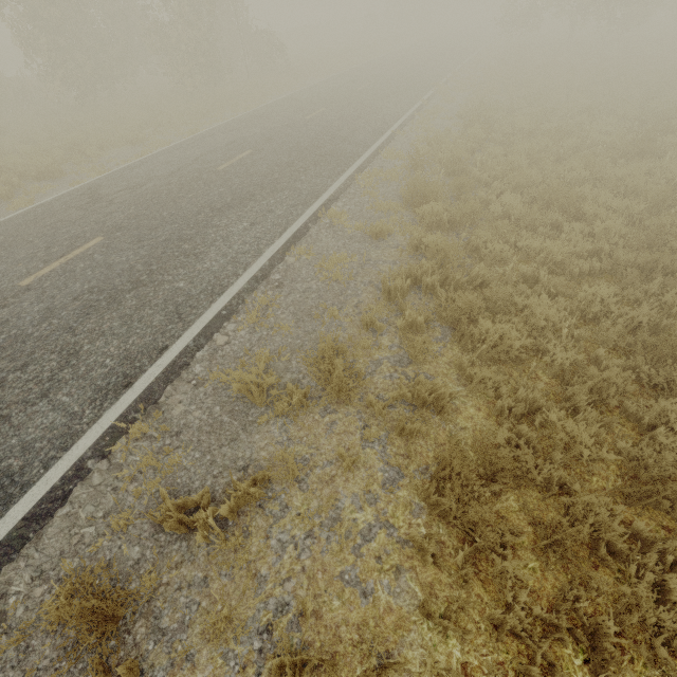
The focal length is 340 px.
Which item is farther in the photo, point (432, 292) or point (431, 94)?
point (431, 94)

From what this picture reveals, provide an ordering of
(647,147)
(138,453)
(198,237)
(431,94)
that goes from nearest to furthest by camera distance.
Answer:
1. (138,453)
2. (198,237)
3. (647,147)
4. (431,94)

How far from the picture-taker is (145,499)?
11.6ft

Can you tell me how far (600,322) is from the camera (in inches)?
205

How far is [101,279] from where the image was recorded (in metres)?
6.01

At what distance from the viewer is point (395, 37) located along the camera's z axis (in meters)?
34.6

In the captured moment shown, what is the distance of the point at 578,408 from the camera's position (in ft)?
13.5

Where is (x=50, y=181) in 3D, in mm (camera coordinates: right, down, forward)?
(-9055, -4934, 10633)

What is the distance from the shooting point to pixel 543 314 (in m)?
4.78

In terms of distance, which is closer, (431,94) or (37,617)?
(37,617)

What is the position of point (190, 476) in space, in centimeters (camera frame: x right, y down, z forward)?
(-160, 150, 368)

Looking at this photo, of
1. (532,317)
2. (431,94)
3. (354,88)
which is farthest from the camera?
(354,88)

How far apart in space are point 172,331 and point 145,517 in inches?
103

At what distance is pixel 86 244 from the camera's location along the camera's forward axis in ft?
22.7

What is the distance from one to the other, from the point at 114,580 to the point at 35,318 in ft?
14.2

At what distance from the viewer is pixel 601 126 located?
1089 centimetres

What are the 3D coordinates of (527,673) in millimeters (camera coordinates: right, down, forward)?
(1439, 2552, 2580)

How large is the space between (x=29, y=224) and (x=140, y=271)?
423cm

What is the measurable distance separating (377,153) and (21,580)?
11.8 meters

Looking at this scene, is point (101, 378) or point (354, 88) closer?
point (101, 378)

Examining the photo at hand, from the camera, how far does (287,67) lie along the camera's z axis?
920 inches

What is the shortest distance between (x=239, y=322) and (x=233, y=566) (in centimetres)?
335
